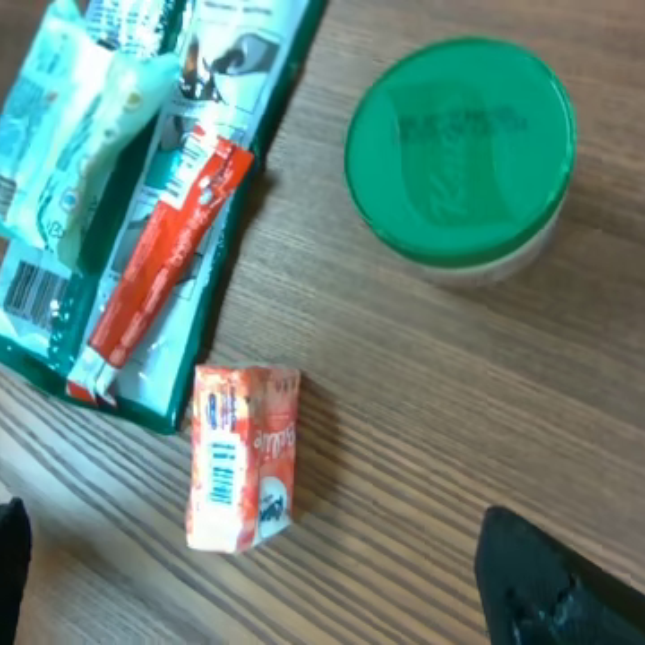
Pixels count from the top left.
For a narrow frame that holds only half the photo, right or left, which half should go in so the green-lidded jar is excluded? Left.
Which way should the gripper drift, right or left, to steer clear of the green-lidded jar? Left.
